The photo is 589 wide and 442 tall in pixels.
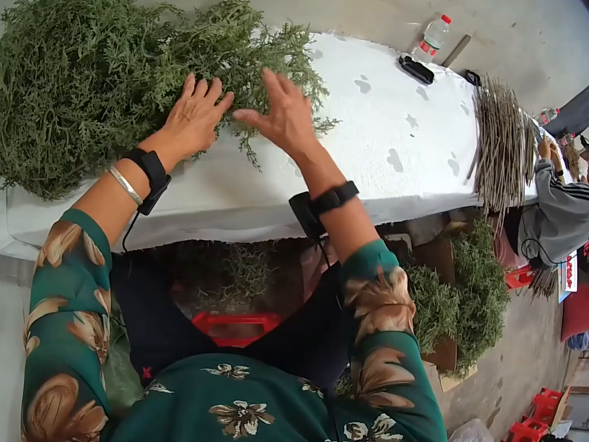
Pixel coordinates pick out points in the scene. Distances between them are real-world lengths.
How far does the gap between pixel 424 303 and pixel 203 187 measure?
0.670 meters

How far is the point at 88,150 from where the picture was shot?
31.1 centimetres

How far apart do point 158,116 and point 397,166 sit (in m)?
0.467

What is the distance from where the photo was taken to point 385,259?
31.4 cm

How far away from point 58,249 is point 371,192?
49.7 cm

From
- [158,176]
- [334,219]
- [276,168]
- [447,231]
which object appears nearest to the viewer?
[158,176]

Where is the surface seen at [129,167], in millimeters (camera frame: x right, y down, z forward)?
(-195, -67, 254)

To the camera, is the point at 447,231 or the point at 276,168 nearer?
the point at 276,168

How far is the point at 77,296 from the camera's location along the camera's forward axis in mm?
168

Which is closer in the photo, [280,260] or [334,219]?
[334,219]

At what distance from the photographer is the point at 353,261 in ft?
1.051

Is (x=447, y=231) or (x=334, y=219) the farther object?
(x=447, y=231)

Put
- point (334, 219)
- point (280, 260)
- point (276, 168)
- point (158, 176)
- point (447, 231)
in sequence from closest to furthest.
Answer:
point (158, 176), point (334, 219), point (276, 168), point (447, 231), point (280, 260)

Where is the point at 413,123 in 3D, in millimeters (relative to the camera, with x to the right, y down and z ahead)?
(303, -242, 556)

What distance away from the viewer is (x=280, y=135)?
1.088 feet

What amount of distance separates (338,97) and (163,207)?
17.11 inches

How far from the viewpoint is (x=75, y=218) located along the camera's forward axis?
0.204 meters

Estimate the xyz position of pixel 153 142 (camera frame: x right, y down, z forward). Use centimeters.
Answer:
(-18.0, -10.5, 28.4)

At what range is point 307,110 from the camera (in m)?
0.367

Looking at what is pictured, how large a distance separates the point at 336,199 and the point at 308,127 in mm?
114

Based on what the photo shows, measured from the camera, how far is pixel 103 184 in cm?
22.9

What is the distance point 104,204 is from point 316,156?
10.60 inches

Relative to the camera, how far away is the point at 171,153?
0.989 feet
